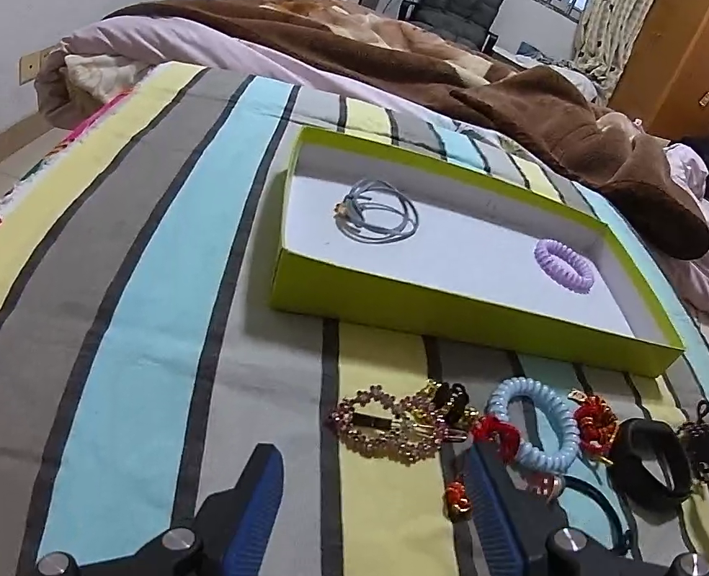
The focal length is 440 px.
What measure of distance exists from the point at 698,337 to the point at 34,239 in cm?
52.4

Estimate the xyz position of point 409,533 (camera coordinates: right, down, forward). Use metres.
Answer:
(0.020, 0.089, 0.143)

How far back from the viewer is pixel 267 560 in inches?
4.81

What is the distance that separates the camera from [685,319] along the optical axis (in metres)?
0.35

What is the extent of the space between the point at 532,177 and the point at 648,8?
2.53 m

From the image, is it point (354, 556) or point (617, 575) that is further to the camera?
point (354, 556)

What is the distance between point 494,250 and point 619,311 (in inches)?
4.78

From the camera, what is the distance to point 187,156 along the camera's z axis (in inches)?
11.28

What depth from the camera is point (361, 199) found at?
302mm

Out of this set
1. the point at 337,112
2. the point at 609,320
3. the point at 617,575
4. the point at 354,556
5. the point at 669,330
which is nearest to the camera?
the point at 617,575

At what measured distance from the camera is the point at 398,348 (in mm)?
212

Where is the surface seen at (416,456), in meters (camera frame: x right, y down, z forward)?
(0.025, 0.068, 0.169)

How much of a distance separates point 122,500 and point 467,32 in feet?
8.82

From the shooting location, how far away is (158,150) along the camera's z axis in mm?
283

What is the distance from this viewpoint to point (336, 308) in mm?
206

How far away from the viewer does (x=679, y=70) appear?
147.7 centimetres

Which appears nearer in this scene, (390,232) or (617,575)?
(617,575)

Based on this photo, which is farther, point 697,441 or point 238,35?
point 238,35

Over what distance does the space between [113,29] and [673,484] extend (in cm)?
85.1

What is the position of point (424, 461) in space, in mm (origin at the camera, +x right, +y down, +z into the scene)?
(29, 71, 170)

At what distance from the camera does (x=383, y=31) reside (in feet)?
3.69

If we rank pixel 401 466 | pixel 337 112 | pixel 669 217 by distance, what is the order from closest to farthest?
pixel 401 466 < pixel 337 112 < pixel 669 217

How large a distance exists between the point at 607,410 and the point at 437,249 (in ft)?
0.47
